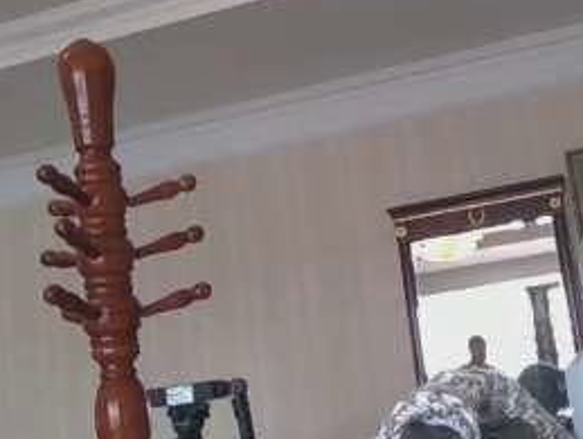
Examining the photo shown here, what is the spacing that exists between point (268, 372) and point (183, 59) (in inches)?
54.24

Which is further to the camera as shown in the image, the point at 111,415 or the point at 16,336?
the point at 16,336

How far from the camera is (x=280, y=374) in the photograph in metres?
3.872

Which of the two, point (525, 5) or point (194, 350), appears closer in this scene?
point (525, 5)

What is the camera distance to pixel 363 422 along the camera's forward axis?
368.3 cm

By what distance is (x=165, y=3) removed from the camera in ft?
10.284

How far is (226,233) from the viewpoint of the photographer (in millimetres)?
4074

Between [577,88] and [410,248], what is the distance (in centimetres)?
95.1

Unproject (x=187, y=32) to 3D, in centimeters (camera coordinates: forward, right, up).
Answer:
(324.4, -36.0, 66.6)

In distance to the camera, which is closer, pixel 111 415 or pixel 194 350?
pixel 111 415

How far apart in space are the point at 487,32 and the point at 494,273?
3.191 feet

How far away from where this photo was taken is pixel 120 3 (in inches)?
125.80

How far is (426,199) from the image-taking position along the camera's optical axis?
3.696 meters

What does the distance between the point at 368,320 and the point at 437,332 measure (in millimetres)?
327

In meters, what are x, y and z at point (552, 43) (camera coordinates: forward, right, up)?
(3.566, 1.081, 0.730)

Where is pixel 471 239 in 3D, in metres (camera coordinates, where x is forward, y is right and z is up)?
(3.552, 0.736, -0.083)

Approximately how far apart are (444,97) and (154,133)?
140.5 cm

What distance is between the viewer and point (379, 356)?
12.143 feet

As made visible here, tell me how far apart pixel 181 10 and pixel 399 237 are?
49.82 inches

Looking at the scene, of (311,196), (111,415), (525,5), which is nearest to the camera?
(111,415)

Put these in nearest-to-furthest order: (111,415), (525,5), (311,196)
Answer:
(111,415) < (525,5) < (311,196)

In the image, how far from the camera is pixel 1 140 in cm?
423.9

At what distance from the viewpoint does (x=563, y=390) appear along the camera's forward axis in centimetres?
176.1
